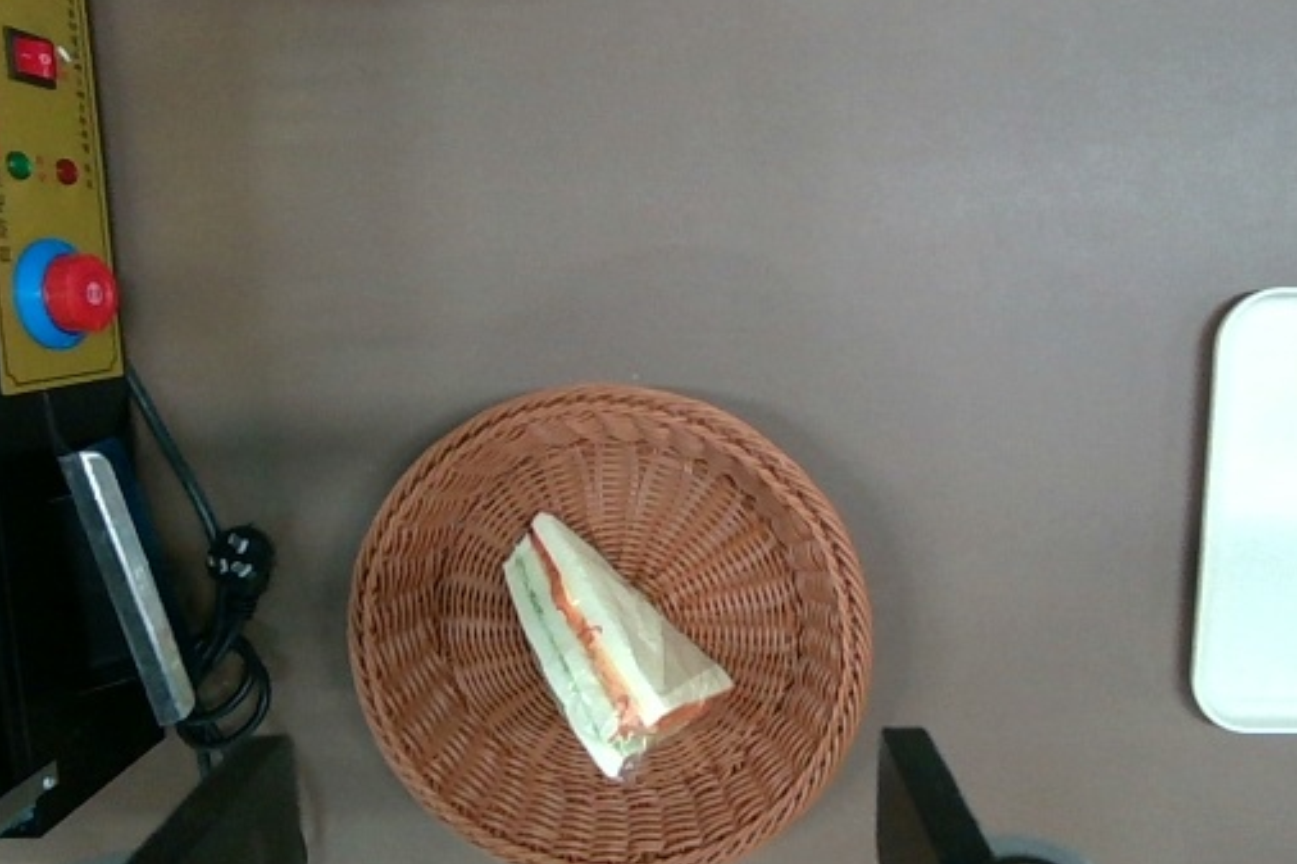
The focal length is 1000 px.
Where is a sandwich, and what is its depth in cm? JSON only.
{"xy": [611, 649], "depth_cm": 51.2}
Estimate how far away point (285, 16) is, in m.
0.569
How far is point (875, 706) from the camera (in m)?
0.610
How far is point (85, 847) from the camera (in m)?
0.647
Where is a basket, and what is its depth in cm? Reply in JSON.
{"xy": [762, 783], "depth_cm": 58.3}
